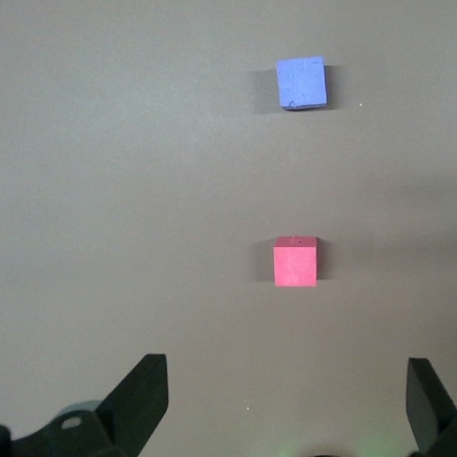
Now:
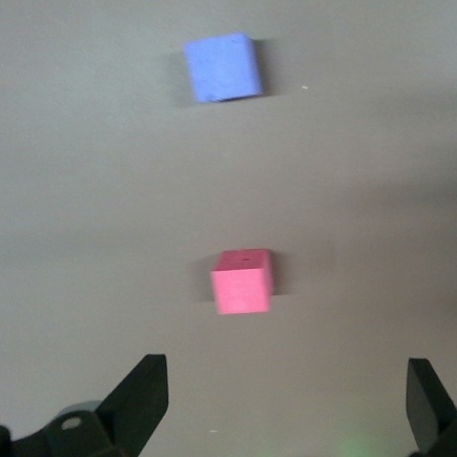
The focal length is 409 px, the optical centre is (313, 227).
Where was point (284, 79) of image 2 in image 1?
[345, 97]
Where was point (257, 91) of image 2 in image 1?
[325, 104]
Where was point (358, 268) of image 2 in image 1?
[392, 260]
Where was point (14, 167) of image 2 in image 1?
[117, 153]
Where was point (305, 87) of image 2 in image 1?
[361, 105]
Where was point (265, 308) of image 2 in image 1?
[313, 283]
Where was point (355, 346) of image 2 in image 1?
[384, 332]
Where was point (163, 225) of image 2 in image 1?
[231, 210]
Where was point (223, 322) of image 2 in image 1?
[270, 301]
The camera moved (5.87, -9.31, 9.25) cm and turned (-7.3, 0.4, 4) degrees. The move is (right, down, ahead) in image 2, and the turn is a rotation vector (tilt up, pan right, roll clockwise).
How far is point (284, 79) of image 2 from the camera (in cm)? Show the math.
In image 1: (345, 97)
Lens distortion: small
Without the rotation = (345, 97) rotated by (7.3, -0.4, -4) degrees = (332, 35)
Disparity in x = 332 - 284 = 48 px
Pixels from centre = 332 - 313 = 19 px
Depth = (focal length * move right - pixels from centre * move ahead) / disparity = (409 * 5.87 - 19 * 9.25) / 48 = (2400.83 - 175.75) / 48 = 2225.08 / 48 = 46.4 cm
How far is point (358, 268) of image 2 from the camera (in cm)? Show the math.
In image 1: (392, 260)
Lens distortion: small
Without the rotation = (392, 260) rotated by (7.3, -0.4, -4) degrees = (389, 202)
Disparity in y = 202 - 268 = -66 px
Pixels from centre = 202 - 227 = -25 px
Depth = (focal length * move down - pixels from centre * move ahead) / disparity = (409 * (-9.31) - (-25) * 9.25) / (-66) = (-3807.79 - (-231.25)) / (-66) = -3576.54 / (-66) = 54.2 cm
